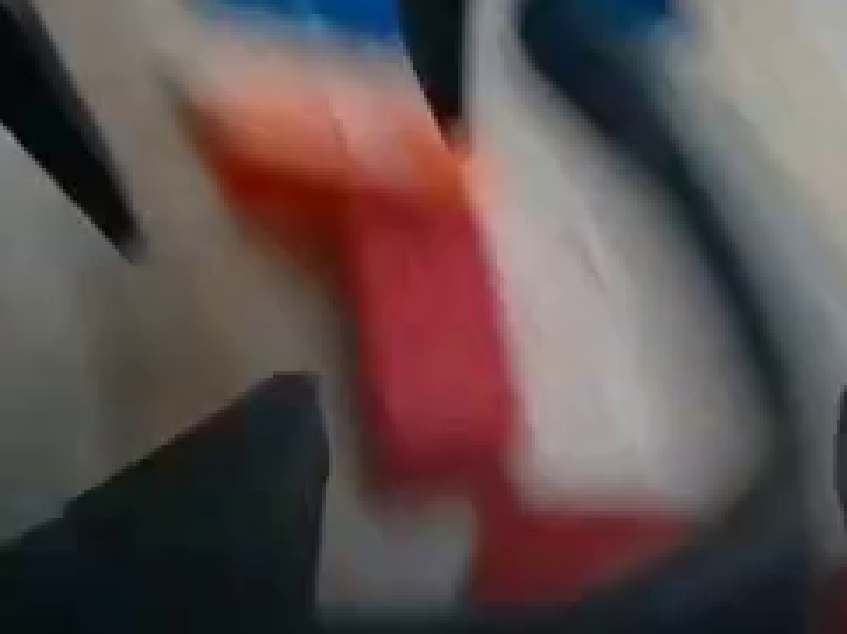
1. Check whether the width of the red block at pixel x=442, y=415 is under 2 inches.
Yes.
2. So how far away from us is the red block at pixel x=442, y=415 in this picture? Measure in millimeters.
~232 millimeters.
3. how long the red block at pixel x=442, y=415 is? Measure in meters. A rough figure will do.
~0.06 meters.
